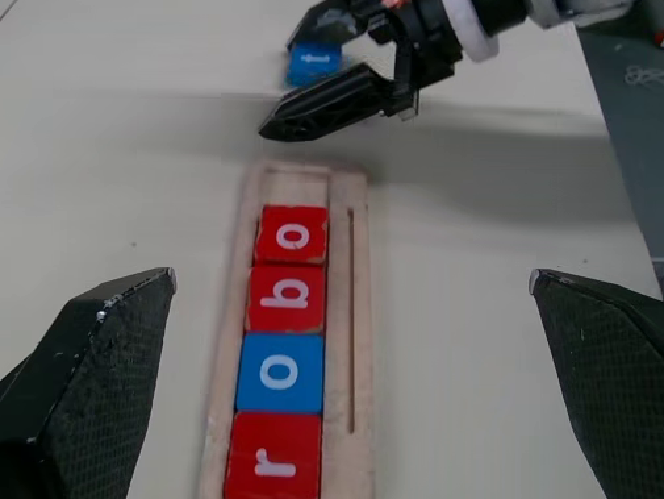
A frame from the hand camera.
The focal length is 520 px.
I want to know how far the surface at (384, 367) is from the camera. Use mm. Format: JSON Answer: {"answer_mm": 203}
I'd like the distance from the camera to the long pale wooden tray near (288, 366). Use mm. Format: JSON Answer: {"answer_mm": 191}
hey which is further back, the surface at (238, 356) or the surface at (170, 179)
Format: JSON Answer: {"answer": "surface at (170, 179)"}
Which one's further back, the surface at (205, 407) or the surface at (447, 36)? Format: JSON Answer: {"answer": "surface at (447, 36)"}
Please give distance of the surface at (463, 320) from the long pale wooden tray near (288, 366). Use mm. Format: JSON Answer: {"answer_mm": 76}
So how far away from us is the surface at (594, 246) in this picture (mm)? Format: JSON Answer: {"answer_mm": 244}
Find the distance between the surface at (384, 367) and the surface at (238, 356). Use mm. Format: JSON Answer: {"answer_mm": 56}
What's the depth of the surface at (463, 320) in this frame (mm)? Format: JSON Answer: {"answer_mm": 218}
